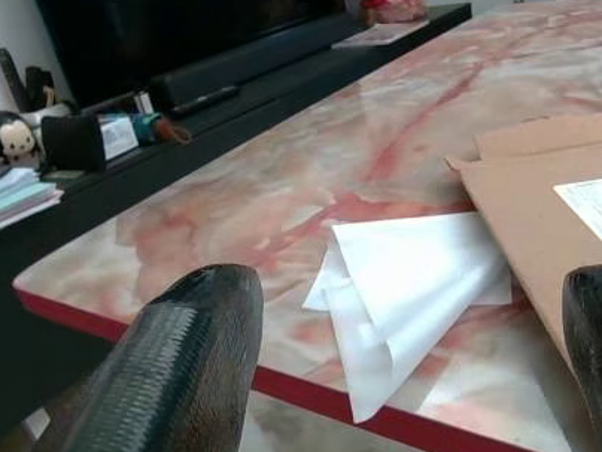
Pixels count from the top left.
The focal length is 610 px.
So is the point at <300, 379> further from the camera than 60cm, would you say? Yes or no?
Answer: no
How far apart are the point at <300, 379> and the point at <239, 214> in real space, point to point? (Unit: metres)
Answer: roughly 0.192m
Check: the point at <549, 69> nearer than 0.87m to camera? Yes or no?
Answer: yes
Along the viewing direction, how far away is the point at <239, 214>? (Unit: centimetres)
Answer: roughly 42.2cm
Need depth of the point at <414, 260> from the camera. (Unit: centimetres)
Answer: roughly 29.3cm
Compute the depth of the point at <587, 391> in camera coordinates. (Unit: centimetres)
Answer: roughly 9.1cm
